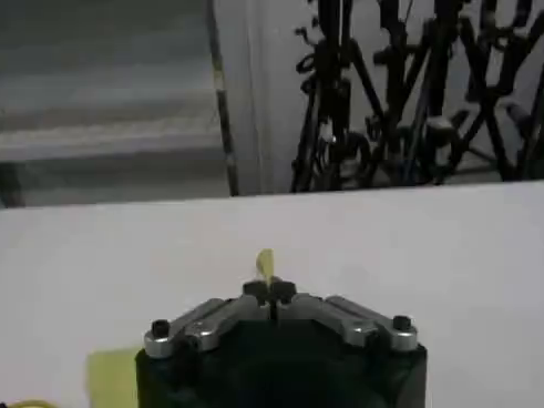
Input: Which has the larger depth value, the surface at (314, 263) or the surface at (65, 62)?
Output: surface at (65, 62)
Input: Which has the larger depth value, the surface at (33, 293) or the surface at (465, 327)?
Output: surface at (33, 293)
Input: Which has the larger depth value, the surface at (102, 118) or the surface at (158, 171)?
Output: surface at (158, 171)
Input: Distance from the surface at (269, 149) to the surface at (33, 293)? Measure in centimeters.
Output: 116.9
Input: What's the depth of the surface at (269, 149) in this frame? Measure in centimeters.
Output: 140.9
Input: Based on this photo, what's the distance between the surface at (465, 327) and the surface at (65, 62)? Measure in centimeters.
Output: 132.3
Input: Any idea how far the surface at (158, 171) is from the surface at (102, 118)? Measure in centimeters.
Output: 28.0
